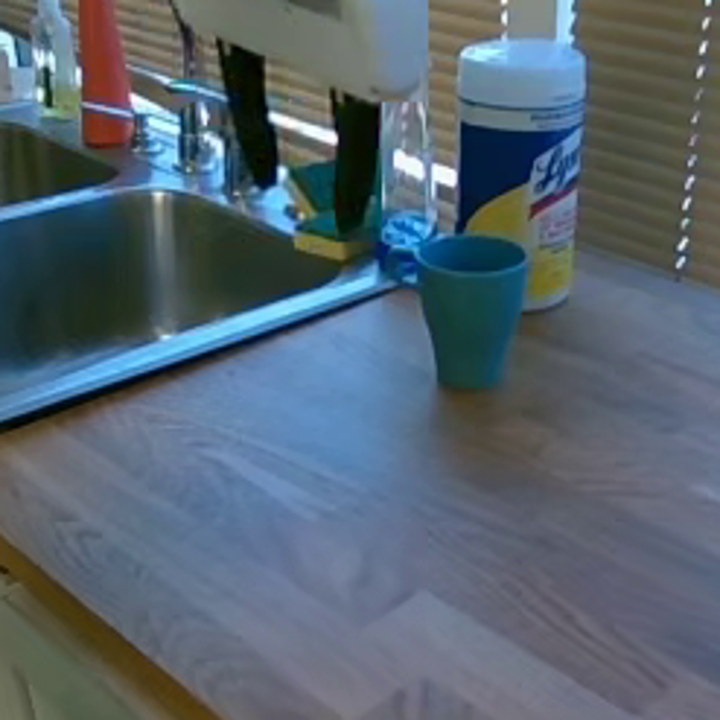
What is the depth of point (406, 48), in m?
0.59
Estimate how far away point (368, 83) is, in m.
0.60
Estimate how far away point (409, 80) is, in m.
0.60
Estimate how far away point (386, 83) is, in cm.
59.4
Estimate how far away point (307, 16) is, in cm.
61.4
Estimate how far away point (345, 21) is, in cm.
59.2
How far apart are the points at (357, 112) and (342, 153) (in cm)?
2.7
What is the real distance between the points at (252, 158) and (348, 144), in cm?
11.0
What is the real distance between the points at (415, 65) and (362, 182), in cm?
9.3
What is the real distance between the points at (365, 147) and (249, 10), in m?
0.10
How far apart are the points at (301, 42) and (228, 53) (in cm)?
9.3
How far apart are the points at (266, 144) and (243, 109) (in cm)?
2.6
